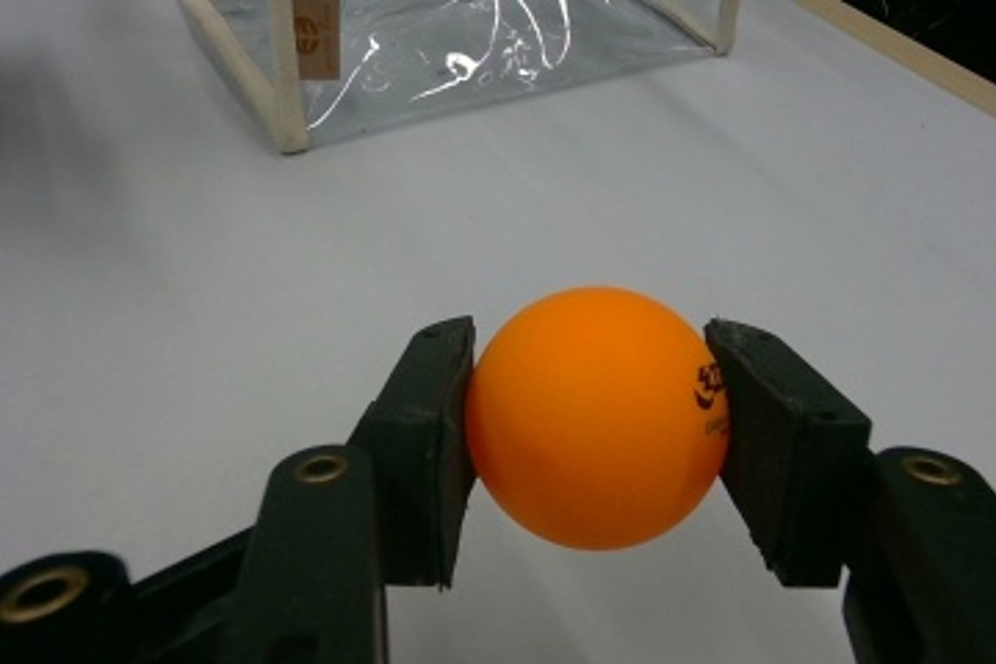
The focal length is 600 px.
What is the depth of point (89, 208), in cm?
20.9
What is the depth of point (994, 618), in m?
0.046
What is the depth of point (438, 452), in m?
0.064
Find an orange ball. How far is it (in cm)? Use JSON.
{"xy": [596, 410], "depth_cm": 6.8}
